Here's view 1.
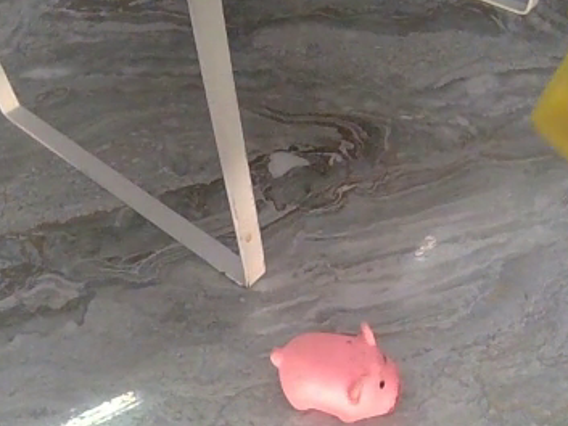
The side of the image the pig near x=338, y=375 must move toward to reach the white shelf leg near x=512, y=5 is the right.
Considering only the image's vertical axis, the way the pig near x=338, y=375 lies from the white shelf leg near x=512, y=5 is down.
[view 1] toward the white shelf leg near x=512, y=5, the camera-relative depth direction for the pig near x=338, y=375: farther
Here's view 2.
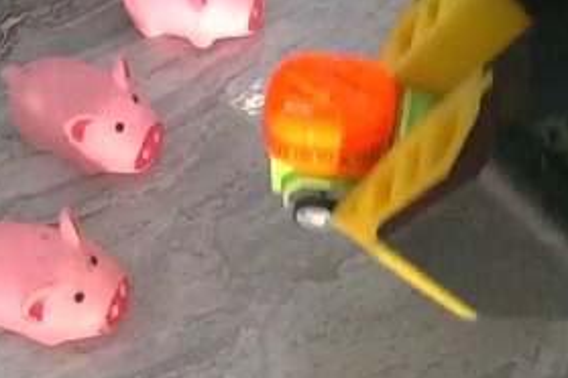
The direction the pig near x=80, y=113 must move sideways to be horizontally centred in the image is right.
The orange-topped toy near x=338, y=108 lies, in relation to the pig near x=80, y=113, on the right side of it in the image.
